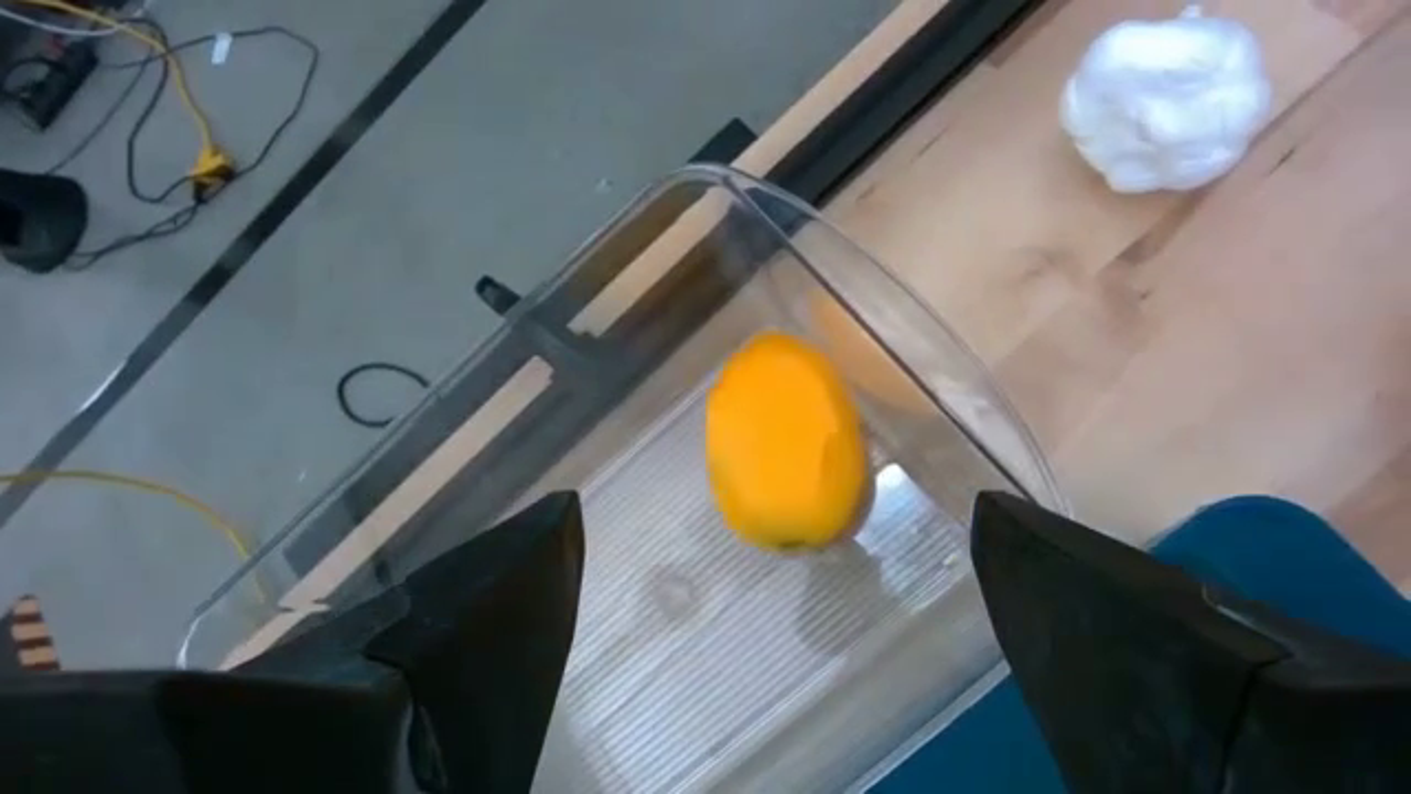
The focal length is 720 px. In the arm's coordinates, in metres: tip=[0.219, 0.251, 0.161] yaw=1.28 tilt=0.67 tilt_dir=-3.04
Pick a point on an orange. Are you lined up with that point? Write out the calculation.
Orange: at (785, 451)
Where the gripper would land if lowered vertically: (873, 569)
Gap right in the image ~ -0.020 m
Gap up in the image ~ 0.036 m
Image right, in the arm's axes = (cos(yaw), sin(yaw)) = (cos(1.28), sin(1.28)) = (0.287, 0.958)
Image up, in the arm's axes = (-sin(yaw), cos(yaw)) = (-0.958, 0.287)
Move = gap right * image right + gap up * image up = -0.020 * (0.287, 0.958) + 0.036 * (-0.958, 0.287) = (-0.040, -0.009) m
New position = tip + move = (0.219, 0.251) + (-0.040, -0.009) = (0.179, 0.242) m
Distance to move = sqrt((-0.040)**2 + (-0.009)**2) = 0.041 m
Lined up (within 0.02 m)? 0.041 >= 0.02, so no
